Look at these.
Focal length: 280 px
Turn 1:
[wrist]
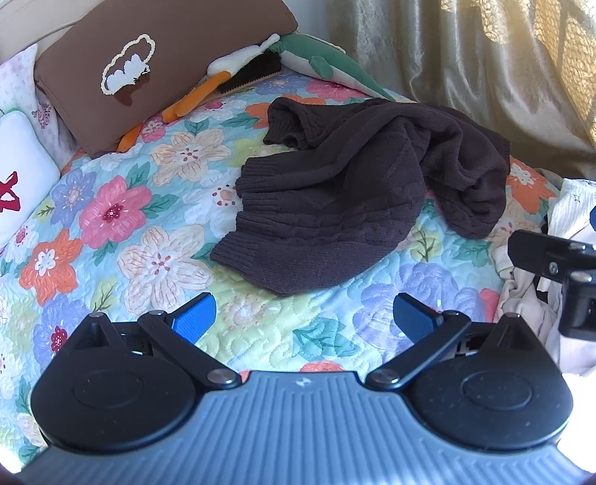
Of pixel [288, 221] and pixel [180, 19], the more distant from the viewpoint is pixel [180, 19].
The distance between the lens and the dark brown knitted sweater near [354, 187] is 37.4 centimetres.
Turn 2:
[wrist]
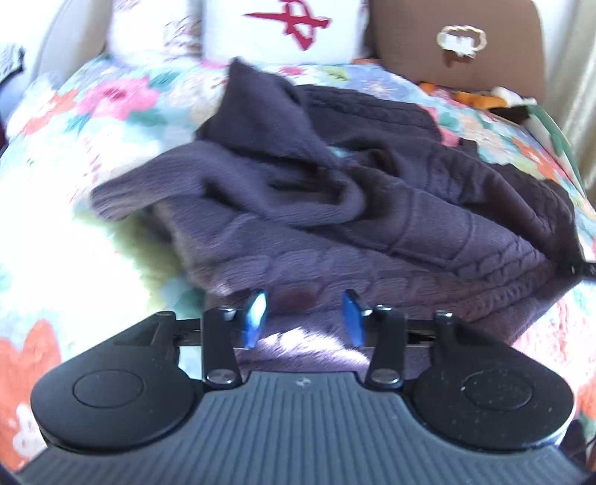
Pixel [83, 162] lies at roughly 24.7 centimetres from the camera.
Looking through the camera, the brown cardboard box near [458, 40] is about 48.5 centimetres away.
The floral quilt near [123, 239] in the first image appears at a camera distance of 37.8 centimetres.
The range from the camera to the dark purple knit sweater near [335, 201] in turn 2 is 24.1 centimetres.
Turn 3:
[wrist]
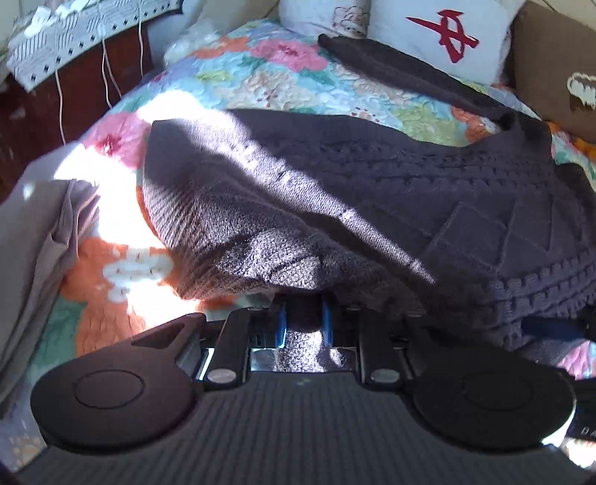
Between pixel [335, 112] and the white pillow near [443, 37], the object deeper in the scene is the white pillow near [443, 37].
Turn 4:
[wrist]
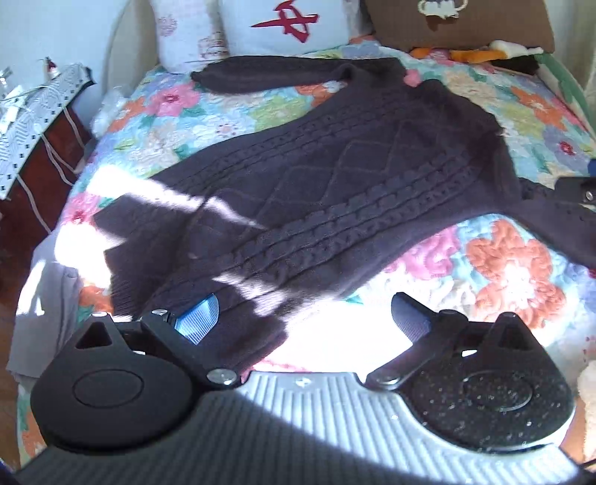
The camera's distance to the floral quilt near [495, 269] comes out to 29.9 centimetres.
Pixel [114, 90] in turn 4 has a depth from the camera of 69.6 centimetres.
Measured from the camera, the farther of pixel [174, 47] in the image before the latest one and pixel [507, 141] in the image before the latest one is pixel [174, 47] in the image before the latest one.
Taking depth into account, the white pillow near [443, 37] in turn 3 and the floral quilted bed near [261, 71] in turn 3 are 41.3 centimetres apart.
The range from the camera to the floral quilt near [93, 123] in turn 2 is 28.4 centimetres.
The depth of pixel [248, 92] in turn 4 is 56.9 centimetres.
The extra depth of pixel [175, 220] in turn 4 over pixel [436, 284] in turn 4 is 7.4 centimetres.
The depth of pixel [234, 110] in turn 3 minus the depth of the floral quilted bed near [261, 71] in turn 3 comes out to -7.9 centimetres.
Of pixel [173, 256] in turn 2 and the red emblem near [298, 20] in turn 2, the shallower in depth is pixel [173, 256] in turn 2.
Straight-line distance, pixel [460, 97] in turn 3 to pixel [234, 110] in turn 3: 39.9 centimetres.
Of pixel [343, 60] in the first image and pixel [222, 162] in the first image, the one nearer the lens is pixel [222, 162] in the first image.
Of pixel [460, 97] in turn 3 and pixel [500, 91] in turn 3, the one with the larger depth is pixel [500, 91] in turn 3.
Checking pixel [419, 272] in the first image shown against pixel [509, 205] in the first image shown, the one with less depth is pixel [419, 272] in the first image shown.
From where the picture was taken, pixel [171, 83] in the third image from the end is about 38.1 centimetres away.
